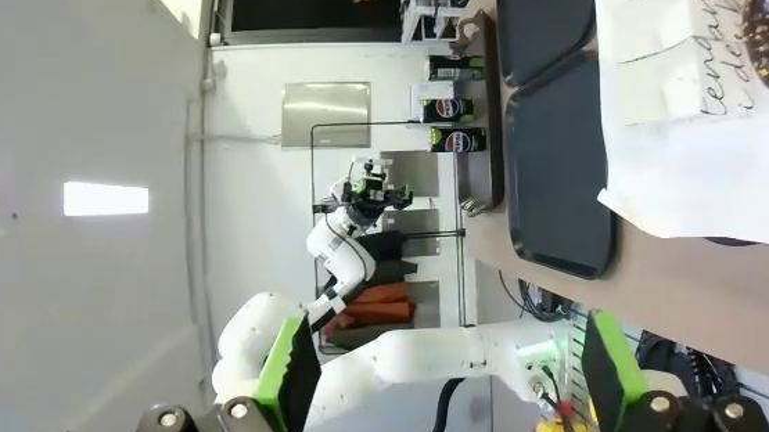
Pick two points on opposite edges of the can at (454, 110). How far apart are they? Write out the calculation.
Physical span ≈ 10.7 cm
Opposite edges: (421, 110), (473, 110)
Apparent span = 473 - 421 = 52 px
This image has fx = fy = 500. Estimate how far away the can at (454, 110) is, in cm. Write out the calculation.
Depth = focal length * physical span / apparent span = 500 * 10.7 / 52 = 102.9 cm
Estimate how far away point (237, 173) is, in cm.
472.0
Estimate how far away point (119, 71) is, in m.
3.054
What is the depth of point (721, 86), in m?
0.296
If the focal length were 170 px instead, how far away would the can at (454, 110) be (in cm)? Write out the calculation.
Depth = focal length * physical span / apparent span = 170 * 10.7 / 52 = 35.0 cm
